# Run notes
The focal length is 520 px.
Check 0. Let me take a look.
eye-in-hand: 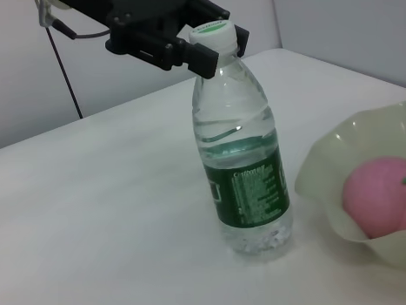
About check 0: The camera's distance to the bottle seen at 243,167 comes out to 0.388 metres.
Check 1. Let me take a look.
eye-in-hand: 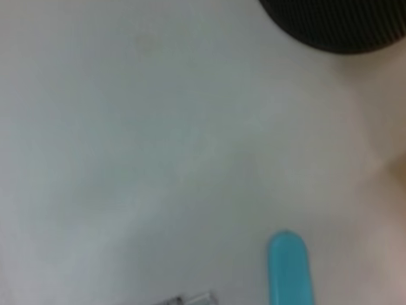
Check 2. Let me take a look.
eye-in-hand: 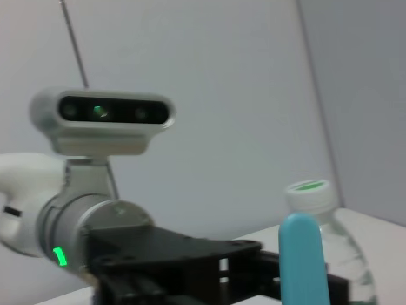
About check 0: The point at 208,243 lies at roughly 0.456 metres from the camera.
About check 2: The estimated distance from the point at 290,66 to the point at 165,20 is 0.210 metres.
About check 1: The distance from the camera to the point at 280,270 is 0.197 metres.
